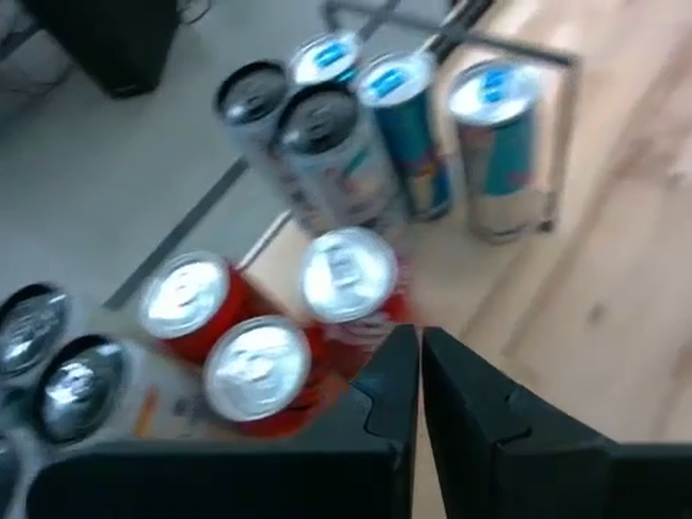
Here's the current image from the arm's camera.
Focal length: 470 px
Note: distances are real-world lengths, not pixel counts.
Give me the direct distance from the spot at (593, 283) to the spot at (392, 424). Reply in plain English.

About 365mm, straight-line.

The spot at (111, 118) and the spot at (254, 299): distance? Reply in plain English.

Straight line: 2309mm.

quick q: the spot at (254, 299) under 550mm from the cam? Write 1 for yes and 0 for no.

1

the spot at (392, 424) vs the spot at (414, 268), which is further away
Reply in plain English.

The spot at (414, 268) is further.

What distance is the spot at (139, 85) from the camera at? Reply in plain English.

Its depth is about 2239mm.

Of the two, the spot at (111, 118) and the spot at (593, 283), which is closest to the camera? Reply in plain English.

Closer: the spot at (593, 283)

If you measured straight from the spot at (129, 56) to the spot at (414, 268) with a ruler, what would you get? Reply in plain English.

My estimate is 2216mm.

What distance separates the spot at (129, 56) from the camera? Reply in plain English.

2128mm.

